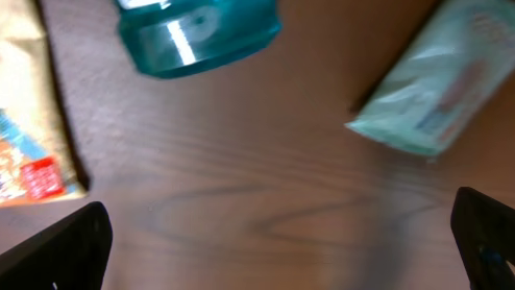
Query: Would nudging the camera rightward bring the teal packet at (x=480, y=34) closer to the middle of the view? Format: JSON
Result: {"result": "yes"}
Query: To tow the teal packet at (x=480, y=34) closer to the centre of the photo, which side of it should the rope be tied to, left or right? Format: JSON
Result: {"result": "left"}
